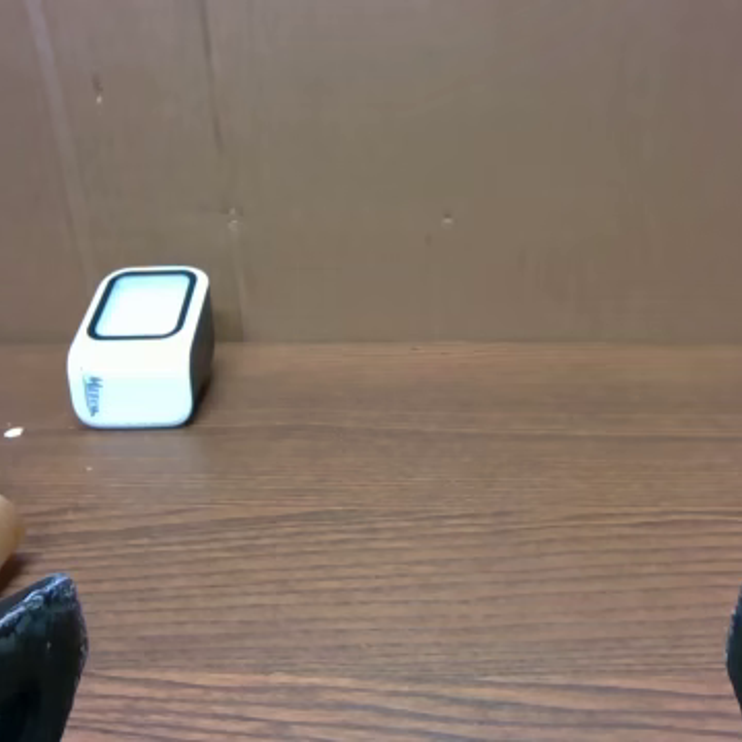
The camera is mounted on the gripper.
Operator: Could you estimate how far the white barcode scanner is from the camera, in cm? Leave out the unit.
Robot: 49.5
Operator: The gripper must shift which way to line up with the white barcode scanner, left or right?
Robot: left
